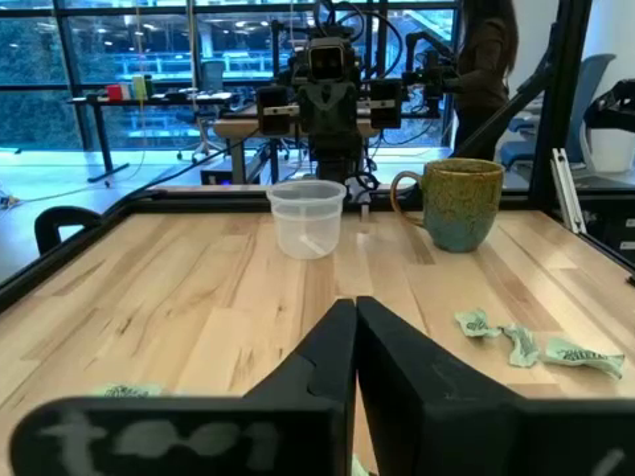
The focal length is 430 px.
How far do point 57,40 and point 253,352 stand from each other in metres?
4.966

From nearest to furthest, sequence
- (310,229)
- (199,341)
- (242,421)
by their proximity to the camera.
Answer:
(242,421) < (199,341) < (310,229)

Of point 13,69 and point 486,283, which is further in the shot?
point 13,69

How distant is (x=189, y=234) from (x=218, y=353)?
314 mm

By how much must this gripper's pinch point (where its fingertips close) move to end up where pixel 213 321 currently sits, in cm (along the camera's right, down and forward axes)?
(-11.6, 6.5, 32.6)

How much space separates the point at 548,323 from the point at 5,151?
558.0 cm

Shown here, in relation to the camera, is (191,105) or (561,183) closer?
(561,183)

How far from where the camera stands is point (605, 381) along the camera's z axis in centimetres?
34.5

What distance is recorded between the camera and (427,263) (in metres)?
0.555

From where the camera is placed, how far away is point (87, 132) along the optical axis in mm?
4515

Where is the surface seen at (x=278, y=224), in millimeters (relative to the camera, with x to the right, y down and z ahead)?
(-52, -18, 572)

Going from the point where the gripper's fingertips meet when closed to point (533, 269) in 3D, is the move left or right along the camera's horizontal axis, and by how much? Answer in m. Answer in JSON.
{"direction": "right", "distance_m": 0.263}

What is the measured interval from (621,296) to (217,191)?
2.164ft

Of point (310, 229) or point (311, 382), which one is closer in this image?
point (311, 382)

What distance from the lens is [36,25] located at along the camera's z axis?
4.123m

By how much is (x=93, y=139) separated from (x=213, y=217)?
4.522m

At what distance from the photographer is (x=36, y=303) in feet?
1.552

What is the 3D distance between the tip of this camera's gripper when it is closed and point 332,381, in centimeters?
4.8

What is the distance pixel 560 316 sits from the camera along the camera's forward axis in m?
0.434

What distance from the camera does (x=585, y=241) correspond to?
62.1cm

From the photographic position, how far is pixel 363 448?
288mm

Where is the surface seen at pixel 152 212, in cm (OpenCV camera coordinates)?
(-29.6, -4.6, 77.0)

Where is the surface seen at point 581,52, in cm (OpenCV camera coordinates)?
(41.3, -29.1, 66.5)

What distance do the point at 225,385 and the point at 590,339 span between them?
0.337m

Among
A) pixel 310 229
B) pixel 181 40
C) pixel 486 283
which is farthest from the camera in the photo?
pixel 181 40

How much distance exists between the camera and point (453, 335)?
1.344ft

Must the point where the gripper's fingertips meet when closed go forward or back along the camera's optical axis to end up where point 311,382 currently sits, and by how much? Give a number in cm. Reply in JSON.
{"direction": "back", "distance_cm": 4.7}
